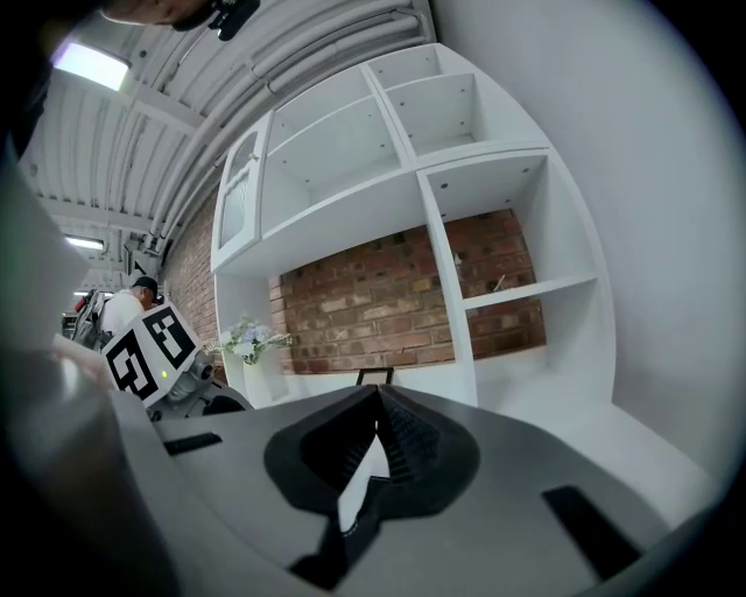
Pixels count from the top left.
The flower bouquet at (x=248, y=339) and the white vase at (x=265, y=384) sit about 16 cm from each other.
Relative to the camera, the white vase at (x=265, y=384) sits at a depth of 49 cm.
